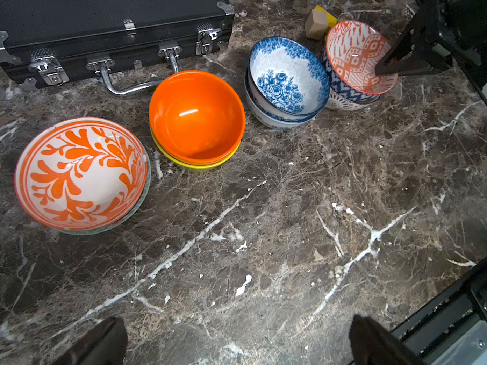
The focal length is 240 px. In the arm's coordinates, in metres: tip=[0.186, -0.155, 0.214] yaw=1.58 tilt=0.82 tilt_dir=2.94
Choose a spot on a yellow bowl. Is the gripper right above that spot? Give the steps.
Yellow bowl: at (199, 166)
Where the gripper would land: (200, 296)
Offset right in the picture ≈ -0.013 m
Offset up in the picture ≈ 0.132 m
Picture right, in the arm's axes = (cos(yaw), sin(yaw)) = (cos(1.58), sin(1.58)) = (-0.009, 1.000)
Picture up, in the arm's axes = (-sin(yaw), cos(yaw)) = (-1.000, -0.009)
Move = offset right × picture right + offset up × picture up = -0.013 × (-0.009, 1.000) + 0.132 × (-1.000, -0.009) = (-0.132, -0.014) m
Goal = tip + move = (0.186, -0.155) + (-0.132, -0.014) = (0.054, -0.169) m
Distance to move = √((-0.132)² + (-0.014)²) = 0.133 m
Lined up (within 0.02 m)? 0.133 ≥ 0.02, so no
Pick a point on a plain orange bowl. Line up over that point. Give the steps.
Plain orange bowl: at (197, 116)
Where the gripper would land: (200, 296)
Offset right in the picture ≈ -0.018 m
Offset up in the picture ≈ 0.207 m
Picture right, in the arm's axes = (cos(yaw), sin(yaw)) = (cos(1.58), sin(1.58)) = (-0.009, 1.000)
Picture up, in the arm's axes = (-sin(yaw), cos(yaw)) = (-1.000, -0.009)
Move = offset right × picture right + offset up × picture up = -0.018 × (-0.009, 1.000) + 0.207 × (-1.000, -0.009) = (-0.207, -0.020) m
Goal = tip + move = (0.186, -0.155) + (-0.207, -0.020) = (-0.021, -0.175) m
Distance to move = √((-0.207)² + (-0.020)²) = 0.208 m
Lined up before the move (within 0.02 m)? 0.208 ≥ 0.02, so no
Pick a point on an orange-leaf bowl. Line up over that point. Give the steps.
Orange-leaf bowl: at (82, 173)
Where the gripper would land: (200, 296)
Offset right in the picture ≈ -0.141 m
Offset up in the picture ≈ 0.124 m
Picture right, in the arm's axes = (cos(yaw), sin(yaw)) = (cos(1.58), sin(1.58)) = (-0.009, 1.000)
Picture up, in the arm's axes = (-sin(yaw), cos(yaw)) = (-1.000, -0.009)
Move = offset right × picture right + offset up × picture up = -0.141 × (-0.009, 1.000) + 0.124 × (-1.000, -0.009) = (-0.123, -0.142) m
Goal = tip + move = (0.186, -0.155) + (-0.123, -0.142) = (0.063, -0.297) m
Distance to move = √((-0.123)² + (-0.142)²) = 0.188 m
Lined up before the move (within 0.02 m)? 0.188 ≥ 0.02, so no
